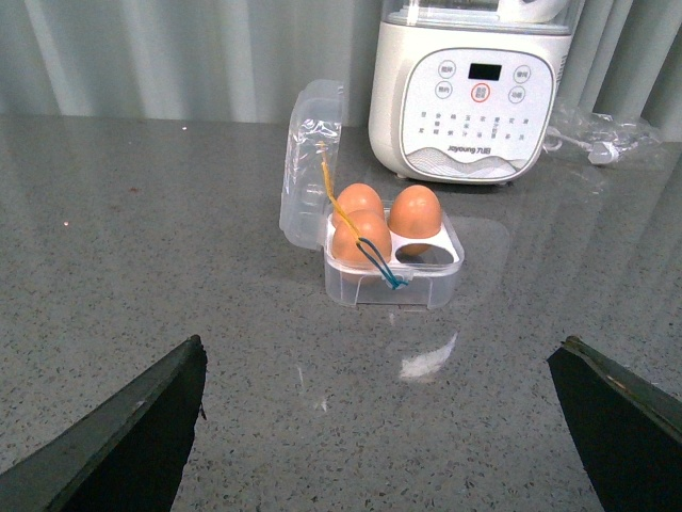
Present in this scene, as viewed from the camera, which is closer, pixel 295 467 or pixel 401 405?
pixel 295 467

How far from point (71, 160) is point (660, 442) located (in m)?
0.634

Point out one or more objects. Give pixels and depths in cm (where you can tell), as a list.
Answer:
- box [362,289]: 30.2 cm
- blue cord [382,268]

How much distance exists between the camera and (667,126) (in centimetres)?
71.7

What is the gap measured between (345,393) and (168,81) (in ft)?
2.106

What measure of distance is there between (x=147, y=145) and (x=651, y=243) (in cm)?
62.8

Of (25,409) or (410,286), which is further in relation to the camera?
(410,286)

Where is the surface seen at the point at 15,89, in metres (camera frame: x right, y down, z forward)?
(-0.534, -0.285, 0.692)

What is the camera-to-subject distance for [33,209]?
42.2 cm

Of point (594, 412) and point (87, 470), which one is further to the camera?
point (594, 412)

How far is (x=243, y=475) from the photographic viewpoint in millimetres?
201

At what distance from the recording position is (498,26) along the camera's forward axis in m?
0.417

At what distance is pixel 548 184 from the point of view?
1.766 feet

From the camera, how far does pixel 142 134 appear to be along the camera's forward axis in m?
0.642

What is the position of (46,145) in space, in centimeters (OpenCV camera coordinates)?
(-40.6, -16.1, 58.1)

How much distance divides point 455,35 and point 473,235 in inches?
7.59

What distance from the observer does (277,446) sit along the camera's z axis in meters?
0.215

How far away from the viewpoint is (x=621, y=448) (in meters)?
0.079
